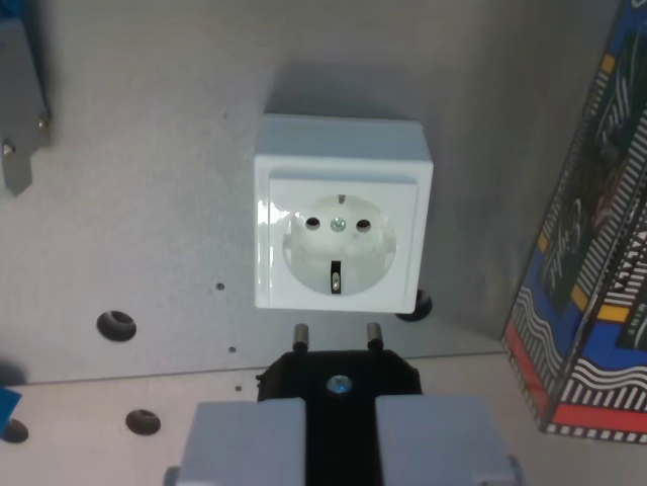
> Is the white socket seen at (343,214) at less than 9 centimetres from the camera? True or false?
false
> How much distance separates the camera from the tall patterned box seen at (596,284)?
roughly 21.3 centimetres
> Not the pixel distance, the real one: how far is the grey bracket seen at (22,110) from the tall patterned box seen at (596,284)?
roughly 21.1 centimetres
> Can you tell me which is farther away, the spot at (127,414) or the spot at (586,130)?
the spot at (127,414)
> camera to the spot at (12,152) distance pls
roughly 21.5 centimetres
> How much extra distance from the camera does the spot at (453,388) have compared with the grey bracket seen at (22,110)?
roughly 8.7 centimetres
